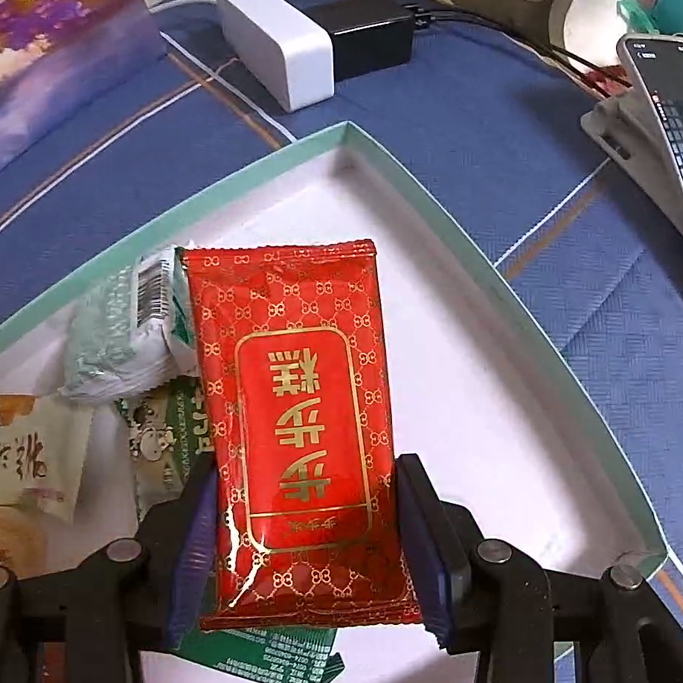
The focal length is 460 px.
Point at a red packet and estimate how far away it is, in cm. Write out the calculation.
Location: (289, 321)
Edges: (213, 440), (390, 431)
Size in pixels = sqrt((390 - 213)^2 + (440 - 431)^2) = 177 px
Real size ≈ 4.7 cm
Depth = focal length * real size / size in pixels = 460 * 4.7 / 177 = 12.2 cm
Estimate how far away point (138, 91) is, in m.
0.281
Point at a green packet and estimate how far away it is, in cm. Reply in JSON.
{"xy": [297, 660], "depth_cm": 12.5}
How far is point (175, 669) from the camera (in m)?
0.151
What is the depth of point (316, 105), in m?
0.246
